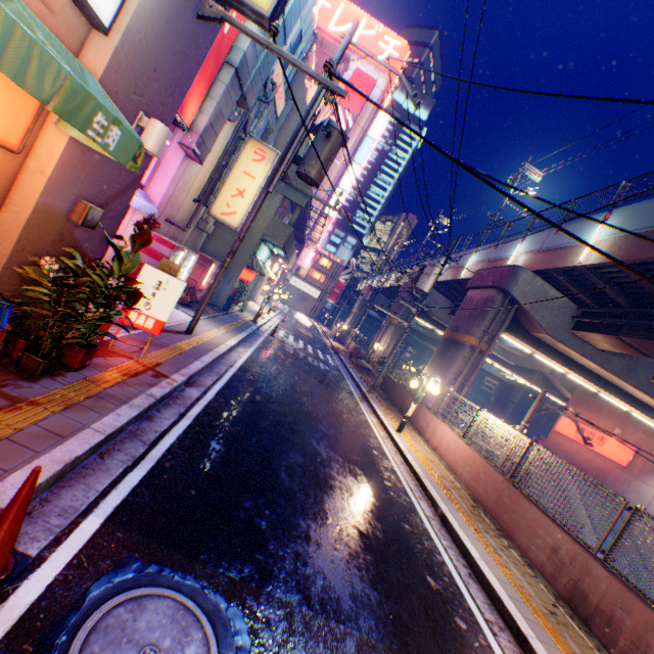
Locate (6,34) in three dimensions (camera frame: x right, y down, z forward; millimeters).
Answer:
(-1982, -1812, 2023)

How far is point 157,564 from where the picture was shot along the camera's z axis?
3.00m

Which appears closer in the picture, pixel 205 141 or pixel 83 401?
pixel 83 401

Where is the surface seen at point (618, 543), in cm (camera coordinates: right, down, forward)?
(513, 380, 575)

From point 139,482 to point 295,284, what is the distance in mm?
59900

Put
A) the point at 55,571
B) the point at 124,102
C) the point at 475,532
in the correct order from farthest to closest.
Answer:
the point at 475,532, the point at 124,102, the point at 55,571

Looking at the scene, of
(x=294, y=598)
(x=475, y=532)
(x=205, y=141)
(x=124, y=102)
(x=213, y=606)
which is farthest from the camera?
(x=205, y=141)

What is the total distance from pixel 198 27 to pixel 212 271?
1108 centimetres

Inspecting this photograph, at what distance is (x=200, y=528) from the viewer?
11.9ft

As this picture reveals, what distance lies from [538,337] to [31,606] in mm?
20847

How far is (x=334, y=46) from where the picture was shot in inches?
1332

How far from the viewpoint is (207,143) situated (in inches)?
371

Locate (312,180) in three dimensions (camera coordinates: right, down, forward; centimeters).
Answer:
(-43, -423, 942)

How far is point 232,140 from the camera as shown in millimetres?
11469

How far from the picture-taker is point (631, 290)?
1345cm

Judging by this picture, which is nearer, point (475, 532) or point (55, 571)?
point (55, 571)

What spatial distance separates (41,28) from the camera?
282 centimetres

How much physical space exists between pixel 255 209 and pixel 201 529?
26.4ft

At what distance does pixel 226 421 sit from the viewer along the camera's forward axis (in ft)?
20.5

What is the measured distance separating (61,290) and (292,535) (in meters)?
4.51

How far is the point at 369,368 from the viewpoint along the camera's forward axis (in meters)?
26.4

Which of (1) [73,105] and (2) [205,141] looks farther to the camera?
(2) [205,141]

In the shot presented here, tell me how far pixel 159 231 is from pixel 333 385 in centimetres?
911
